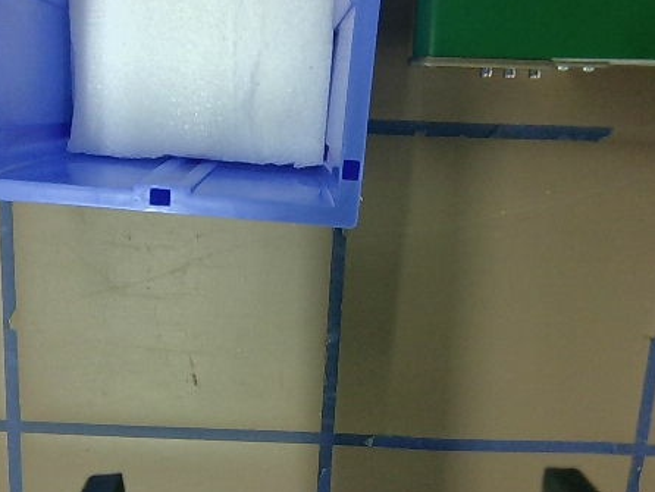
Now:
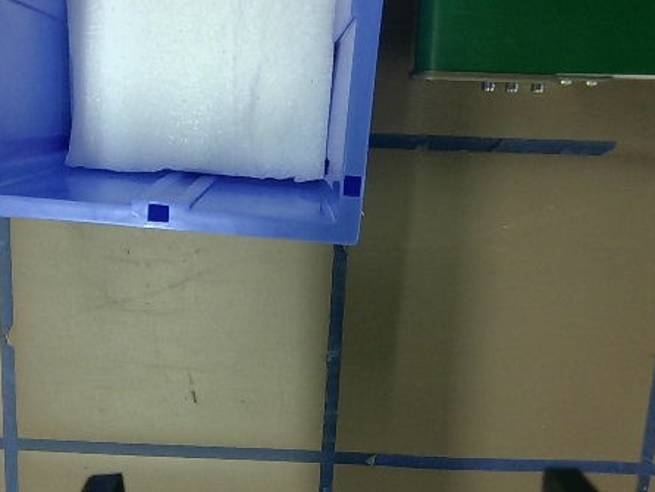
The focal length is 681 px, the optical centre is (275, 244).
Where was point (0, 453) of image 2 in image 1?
[3, 435]
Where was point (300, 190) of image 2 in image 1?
[299, 175]
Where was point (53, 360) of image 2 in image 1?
[56, 344]
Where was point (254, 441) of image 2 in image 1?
[255, 423]
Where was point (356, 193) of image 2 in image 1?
[354, 177]
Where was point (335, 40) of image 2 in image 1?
[334, 27]
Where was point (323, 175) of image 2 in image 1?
[323, 161]
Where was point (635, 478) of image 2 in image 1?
[629, 458]
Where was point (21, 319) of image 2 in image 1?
[24, 304]
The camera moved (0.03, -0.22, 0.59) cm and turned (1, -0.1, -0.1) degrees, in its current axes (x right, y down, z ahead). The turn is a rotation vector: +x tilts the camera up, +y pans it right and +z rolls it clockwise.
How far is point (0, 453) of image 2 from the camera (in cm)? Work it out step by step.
Match in image 1: (3, 435)
Lens distortion: small
Without the rotation = (3, 435) rotated by (-1, 0.1, 0.1) degrees = (3, 447)
Shift in y = 447 − 453 = -6 px, too small to triangulate
Depth ≈ 51.6 cm
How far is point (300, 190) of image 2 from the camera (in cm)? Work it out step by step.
Match in image 1: (299, 175)
Lens distortion: small
Without the rotation = (299, 175) rotated by (-1, 0.1, 0.1) degrees = (300, 187)
Shift in y = 187 − 190 = -3 px, too small to triangulate
Depth ≈ 43.0 cm
